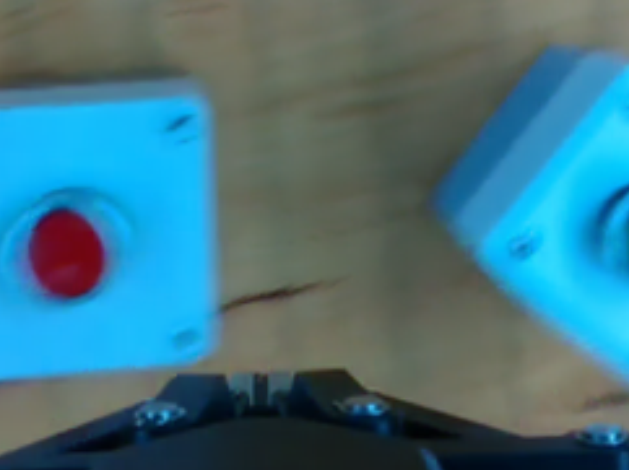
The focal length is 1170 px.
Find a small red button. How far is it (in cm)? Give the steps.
Position in the image: (66, 245)
Edges: (67, 211), (67, 297)
Span in the image = 297 − 211 = 86 px
Physical span ≈ 2.3 cm
Distance from the camera = focal length × physical span ÷ span in the image = 1170 × 2.3 ÷ 86 = 31.3 cm
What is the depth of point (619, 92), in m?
0.342
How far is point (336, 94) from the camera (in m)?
0.409
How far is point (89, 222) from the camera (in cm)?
30.7
